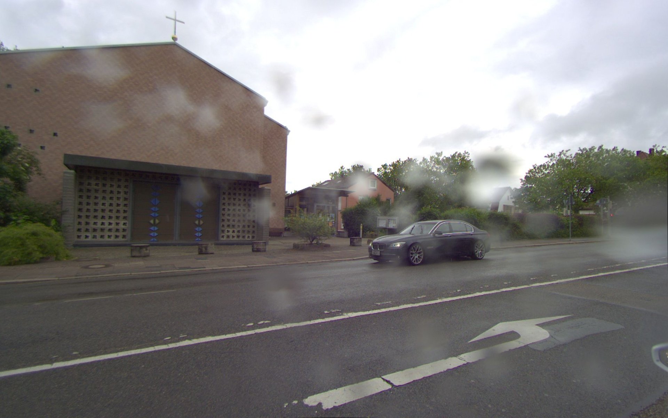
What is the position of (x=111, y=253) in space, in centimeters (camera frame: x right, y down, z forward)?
(-807, 143, 1226)

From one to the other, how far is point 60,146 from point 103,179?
4577mm

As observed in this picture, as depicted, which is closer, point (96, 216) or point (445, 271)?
point (445, 271)

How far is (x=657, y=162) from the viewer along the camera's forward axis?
44.8 m

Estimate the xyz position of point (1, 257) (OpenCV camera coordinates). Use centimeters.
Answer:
(-600, 79, 614)

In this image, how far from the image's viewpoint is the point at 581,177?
48373mm

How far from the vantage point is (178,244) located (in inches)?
661

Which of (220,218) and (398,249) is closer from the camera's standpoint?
(398,249)

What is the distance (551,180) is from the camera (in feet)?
165

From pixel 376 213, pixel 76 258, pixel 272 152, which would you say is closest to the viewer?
pixel 76 258

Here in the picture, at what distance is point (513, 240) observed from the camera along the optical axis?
2098 cm

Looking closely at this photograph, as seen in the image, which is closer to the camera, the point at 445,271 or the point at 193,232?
the point at 445,271

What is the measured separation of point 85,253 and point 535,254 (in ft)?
54.6

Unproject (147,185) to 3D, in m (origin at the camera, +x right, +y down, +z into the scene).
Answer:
(-9.88, -1.32, 17.88)

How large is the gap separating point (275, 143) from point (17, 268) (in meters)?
22.8

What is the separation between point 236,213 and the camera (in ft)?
66.5

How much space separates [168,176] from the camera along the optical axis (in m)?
18.4

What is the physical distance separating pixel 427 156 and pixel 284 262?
60526mm

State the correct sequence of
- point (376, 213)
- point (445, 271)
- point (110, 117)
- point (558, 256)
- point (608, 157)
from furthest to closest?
point (608, 157), point (376, 213), point (110, 117), point (558, 256), point (445, 271)

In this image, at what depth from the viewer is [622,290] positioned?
686 centimetres

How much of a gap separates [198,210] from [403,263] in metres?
12.8

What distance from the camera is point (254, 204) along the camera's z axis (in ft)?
68.4

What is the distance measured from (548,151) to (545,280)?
5392cm
